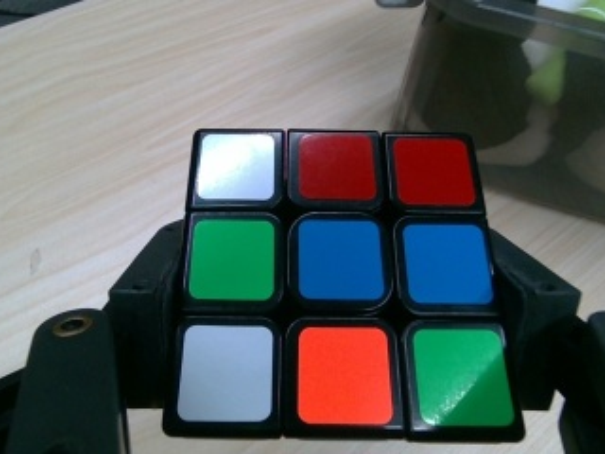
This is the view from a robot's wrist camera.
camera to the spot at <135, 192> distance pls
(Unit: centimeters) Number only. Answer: 26.2
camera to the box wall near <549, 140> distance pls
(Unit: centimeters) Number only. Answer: 22.8
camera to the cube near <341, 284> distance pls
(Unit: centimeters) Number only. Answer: 7.7
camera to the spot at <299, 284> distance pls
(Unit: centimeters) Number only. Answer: 7.7
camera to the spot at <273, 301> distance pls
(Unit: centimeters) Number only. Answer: 7.6
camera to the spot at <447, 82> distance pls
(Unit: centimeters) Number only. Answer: 21.5
